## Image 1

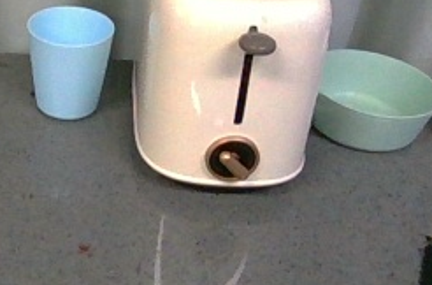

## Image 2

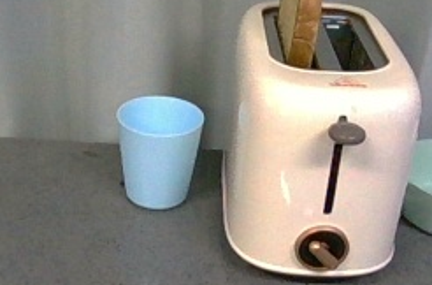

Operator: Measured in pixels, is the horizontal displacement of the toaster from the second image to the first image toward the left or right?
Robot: Left
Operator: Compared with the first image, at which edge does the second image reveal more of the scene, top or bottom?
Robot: Top
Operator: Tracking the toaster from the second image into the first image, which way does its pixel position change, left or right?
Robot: Left
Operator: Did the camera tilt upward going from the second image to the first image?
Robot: No
